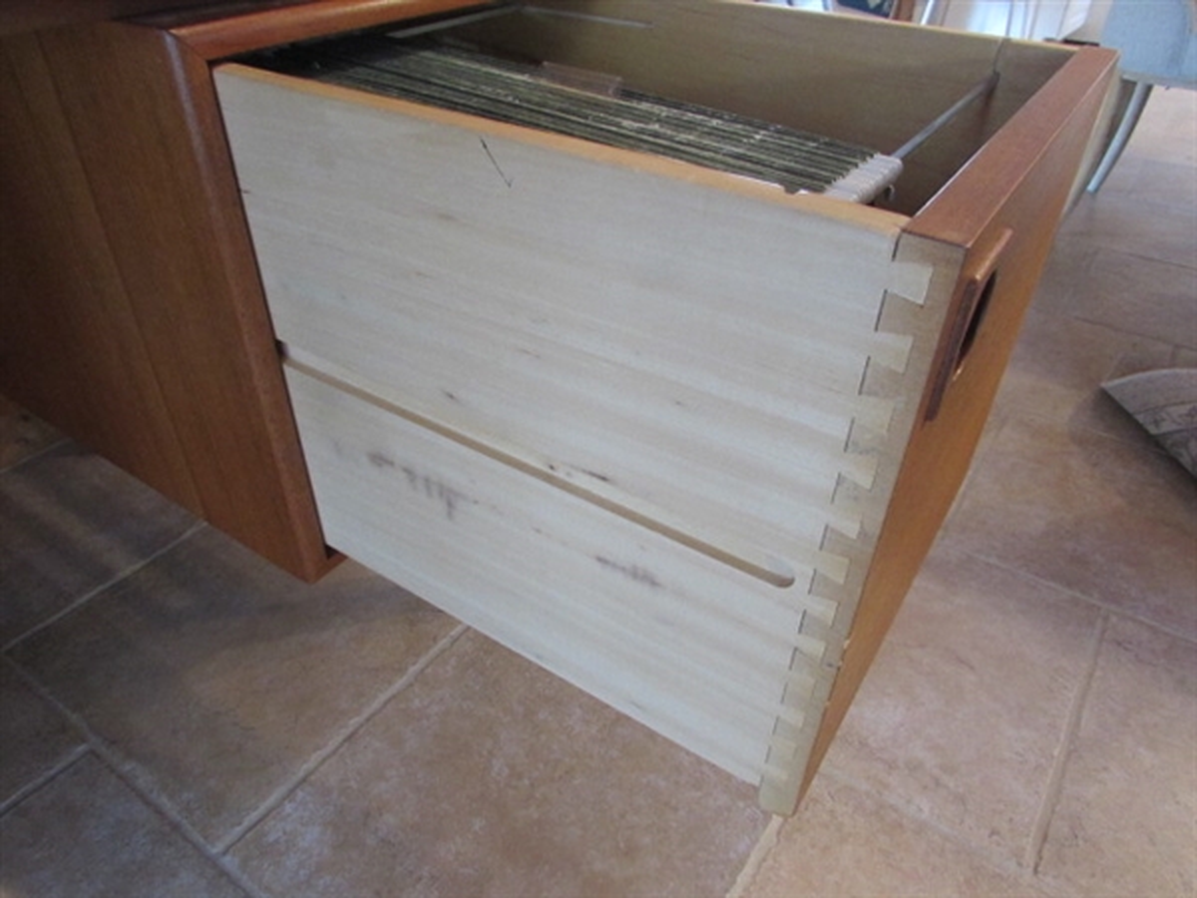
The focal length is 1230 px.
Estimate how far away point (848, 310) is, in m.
0.538
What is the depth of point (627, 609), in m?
0.730
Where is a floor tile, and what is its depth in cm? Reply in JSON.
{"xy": [228, 669], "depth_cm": 89.5}
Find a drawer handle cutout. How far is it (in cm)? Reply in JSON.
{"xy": [968, 320], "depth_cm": 54.2}
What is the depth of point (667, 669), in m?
0.737
